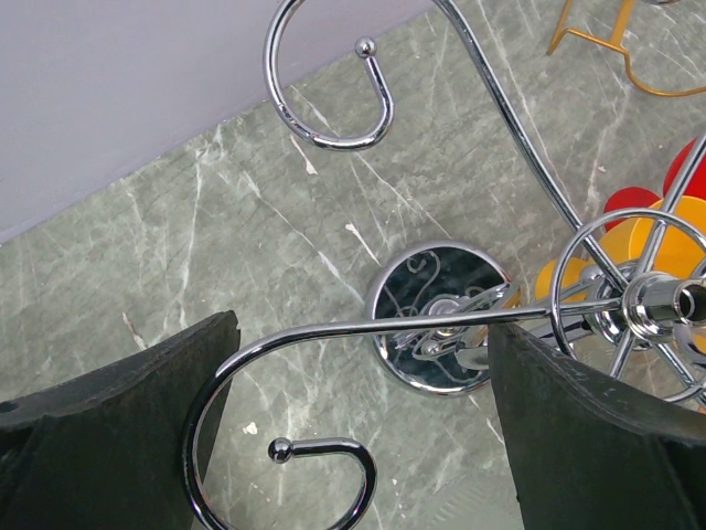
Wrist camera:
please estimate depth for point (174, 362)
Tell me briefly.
4.2 inches or so.
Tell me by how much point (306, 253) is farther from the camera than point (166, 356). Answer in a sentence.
It's 14.1 inches farther away.
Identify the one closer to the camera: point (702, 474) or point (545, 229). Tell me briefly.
Should be point (702, 474).
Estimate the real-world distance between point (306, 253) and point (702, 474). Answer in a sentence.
I get 16.7 inches.
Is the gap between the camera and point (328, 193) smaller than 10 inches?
no
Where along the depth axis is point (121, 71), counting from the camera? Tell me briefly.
14.8 inches, roughly.
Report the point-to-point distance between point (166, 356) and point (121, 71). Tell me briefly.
Looks like 13.7 inches.
